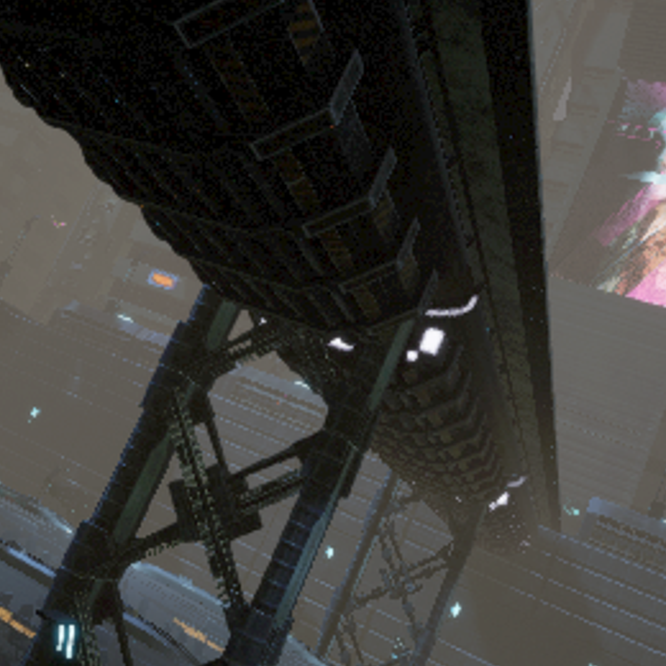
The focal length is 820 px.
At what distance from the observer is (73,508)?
39.2 metres

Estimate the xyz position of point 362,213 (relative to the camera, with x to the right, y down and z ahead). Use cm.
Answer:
(24, -107, 747)

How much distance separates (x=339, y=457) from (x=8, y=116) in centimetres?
6897

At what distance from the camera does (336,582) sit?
36608 mm

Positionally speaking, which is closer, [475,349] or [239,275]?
[239,275]

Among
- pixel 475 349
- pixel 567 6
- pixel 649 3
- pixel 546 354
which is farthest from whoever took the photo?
pixel 567 6

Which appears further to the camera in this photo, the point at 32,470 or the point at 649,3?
the point at 649,3

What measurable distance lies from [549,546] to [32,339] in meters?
29.4

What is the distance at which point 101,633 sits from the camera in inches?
617

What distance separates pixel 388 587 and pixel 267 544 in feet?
53.4

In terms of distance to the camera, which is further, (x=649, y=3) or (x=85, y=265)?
(x=85, y=265)

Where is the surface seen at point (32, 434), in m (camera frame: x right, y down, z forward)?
(-16.48, 5.55, 43.38)

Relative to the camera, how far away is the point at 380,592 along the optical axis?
74.8ft

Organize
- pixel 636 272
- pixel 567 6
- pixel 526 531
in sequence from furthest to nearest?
pixel 636 272 → pixel 567 6 → pixel 526 531

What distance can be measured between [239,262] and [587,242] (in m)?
66.1

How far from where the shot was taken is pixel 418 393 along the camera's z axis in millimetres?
12614

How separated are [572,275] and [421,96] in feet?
216

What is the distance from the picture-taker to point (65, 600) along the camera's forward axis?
10438 mm

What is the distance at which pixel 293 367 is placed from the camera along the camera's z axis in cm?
1420

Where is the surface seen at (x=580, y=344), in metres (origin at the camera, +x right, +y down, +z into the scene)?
(14.13, 0.74, 48.72)

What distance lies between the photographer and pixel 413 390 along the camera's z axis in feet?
40.0

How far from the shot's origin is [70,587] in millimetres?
10469

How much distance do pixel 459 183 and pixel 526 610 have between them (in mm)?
28588
